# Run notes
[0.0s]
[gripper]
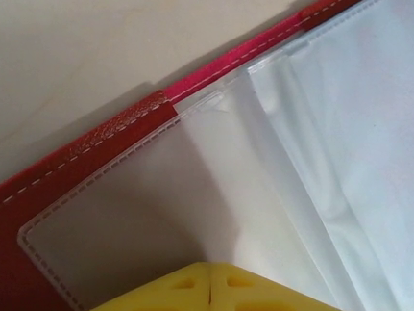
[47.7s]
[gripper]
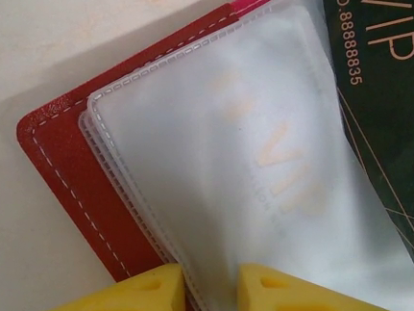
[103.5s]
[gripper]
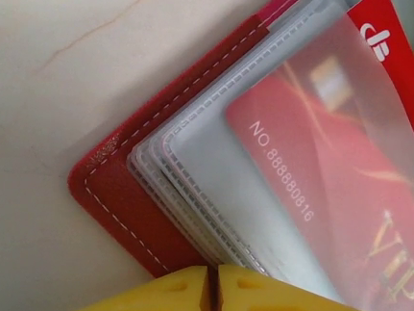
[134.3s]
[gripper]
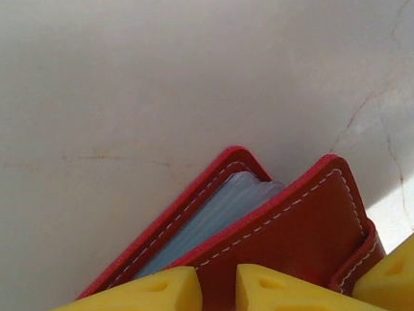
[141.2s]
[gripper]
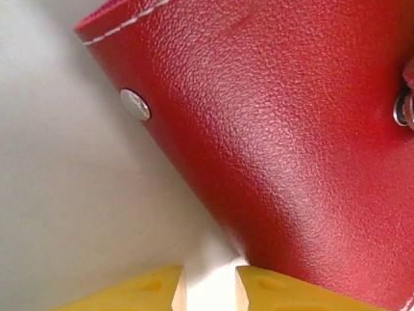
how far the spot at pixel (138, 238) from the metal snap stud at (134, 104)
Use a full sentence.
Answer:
As the crow flies, the spot at pixel (138, 238) to the metal snap stud at (134, 104) is 3.7 centimeters.
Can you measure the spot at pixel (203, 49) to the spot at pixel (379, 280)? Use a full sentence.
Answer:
distance from the spot at pixel (203, 49) to the spot at pixel (379, 280) is roughly 7.5 centimeters
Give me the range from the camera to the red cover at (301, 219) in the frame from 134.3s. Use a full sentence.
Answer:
The distance between the lens and the red cover at (301, 219) in the frame from 134.3s is 9.9 centimeters.
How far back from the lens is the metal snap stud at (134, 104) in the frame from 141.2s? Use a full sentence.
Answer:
Along the camera's viewing axis, the metal snap stud at (134, 104) in the frame from 141.2s is 6.9 centimeters out.
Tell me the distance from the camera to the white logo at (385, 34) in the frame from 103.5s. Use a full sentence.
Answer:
The white logo at (385, 34) in the frame from 103.5s is at a depth of 9.1 centimeters.
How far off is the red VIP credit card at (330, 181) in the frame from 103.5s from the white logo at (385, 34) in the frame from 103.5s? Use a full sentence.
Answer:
The distance separating the white logo at (385, 34) in the frame from 103.5s and the red VIP credit card at (330, 181) in the frame from 103.5s is roughly 3.8 centimeters.
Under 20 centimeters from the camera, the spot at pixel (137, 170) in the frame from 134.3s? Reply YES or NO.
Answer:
YES
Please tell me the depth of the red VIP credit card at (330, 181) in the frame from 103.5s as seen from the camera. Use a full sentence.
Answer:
The estimated depth of the red VIP credit card at (330, 181) in the frame from 103.5s from the camera is 8.9 centimeters.
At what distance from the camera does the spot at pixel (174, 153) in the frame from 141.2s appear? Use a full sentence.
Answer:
In camera coordinates, the spot at pixel (174, 153) in the frame from 141.2s has a depth of 7.5 centimeters.
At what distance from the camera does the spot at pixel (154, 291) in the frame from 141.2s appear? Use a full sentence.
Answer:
The image puts the spot at pixel (154, 291) in the frame from 141.2s at a depth of 7.6 centimeters.
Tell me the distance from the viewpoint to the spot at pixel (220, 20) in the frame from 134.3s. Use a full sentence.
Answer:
The image puts the spot at pixel (220, 20) in the frame from 134.3s at a depth of 9.6 centimeters.
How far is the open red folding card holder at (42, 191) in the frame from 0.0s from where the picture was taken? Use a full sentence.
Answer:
Measured from the camera, the open red folding card holder at (42, 191) in the frame from 0.0s is 7.8 centimeters away.
